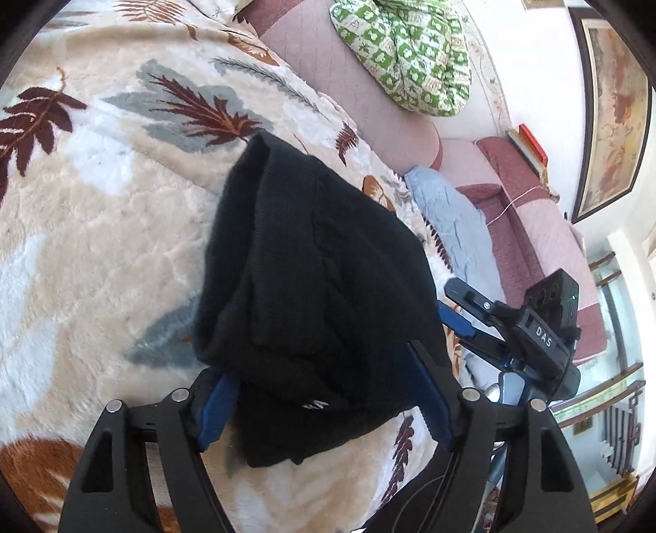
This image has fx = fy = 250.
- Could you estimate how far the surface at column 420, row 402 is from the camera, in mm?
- Approximately 82 mm
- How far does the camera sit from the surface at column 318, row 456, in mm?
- Approximately 129 mm
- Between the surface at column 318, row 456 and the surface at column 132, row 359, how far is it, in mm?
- Approximately 121 mm
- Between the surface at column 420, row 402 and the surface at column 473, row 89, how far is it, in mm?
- Approximately 1146 mm
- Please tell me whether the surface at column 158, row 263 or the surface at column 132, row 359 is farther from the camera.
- The surface at column 158, row 263
